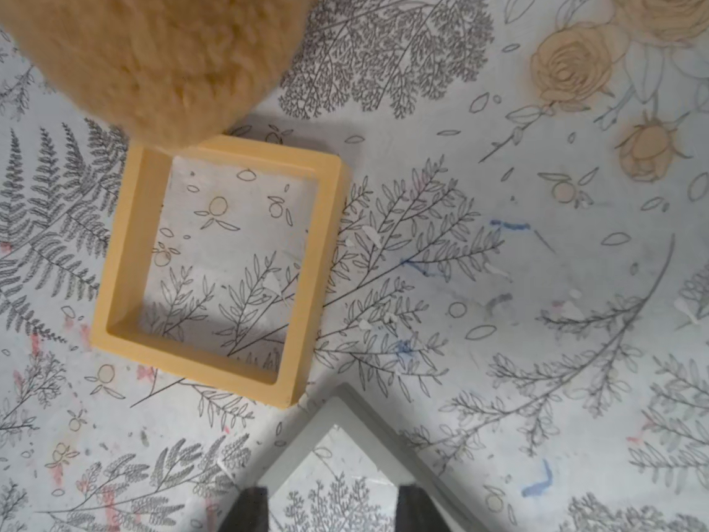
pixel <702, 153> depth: 15.2 centimetres
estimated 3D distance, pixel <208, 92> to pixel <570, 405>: 15.6 centimetres
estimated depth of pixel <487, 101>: 16.4 centimetres
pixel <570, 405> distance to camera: 15.4 centimetres
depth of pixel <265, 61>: 12.2 centimetres
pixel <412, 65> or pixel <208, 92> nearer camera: Pixel <208, 92>
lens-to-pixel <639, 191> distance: 15.5 centimetres
